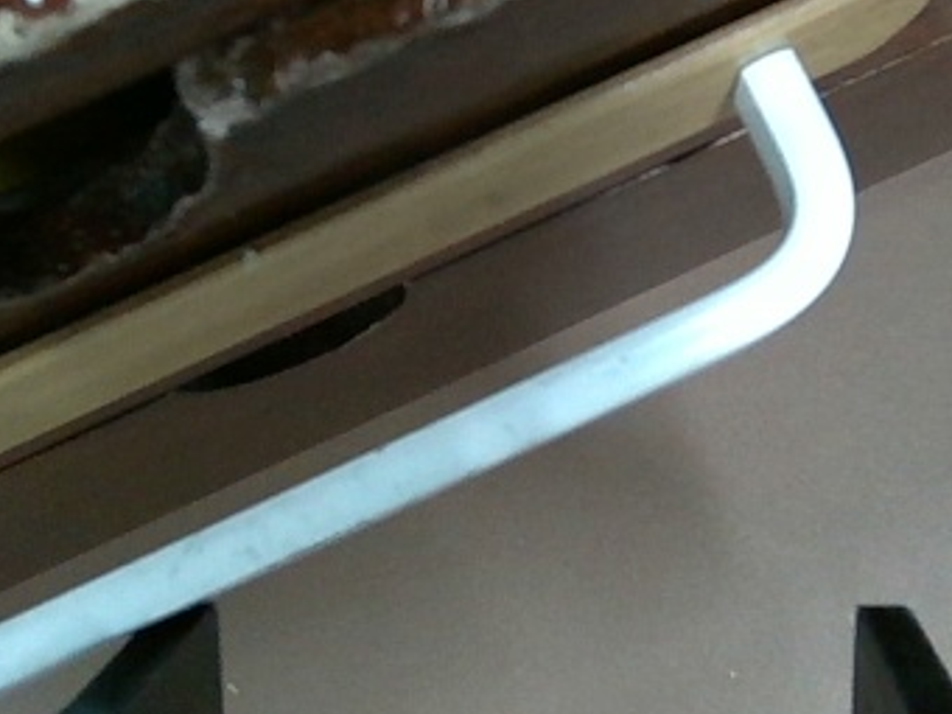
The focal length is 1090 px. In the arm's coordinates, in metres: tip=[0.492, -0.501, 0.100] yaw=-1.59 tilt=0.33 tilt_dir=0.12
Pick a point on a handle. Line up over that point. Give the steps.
Handle: pixel (695, 337)
Going straight down, the gripper lands at: (584, 604)
Gap right in the image ≈ 0.024 m
Gap up in the image ≈ 0.041 m
Image right, in the arm's axes = (cos(yaw), sin(yaw)) = (cos(-1.59), sin(-1.59)) = (-0.019, -1.000)
Image up, in the arm's axes = (-sin(yaw), cos(yaw)) = (1.000, -0.019)
Move = gap right × image right + gap up × image up = 0.024 × (-0.019, -1.000) + 0.041 × (1.000, -0.019) = (0.041, -0.025) m
New position = tip + move = (0.492, -0.501) + (0.041, -0.025) = (0.533, -0.526) m
Length of the move = √(0.041² + (-0.025)²) = 0.048 m
Lined up before moving (within 0.02 m)? 0.048 ≥ 0.02, so no
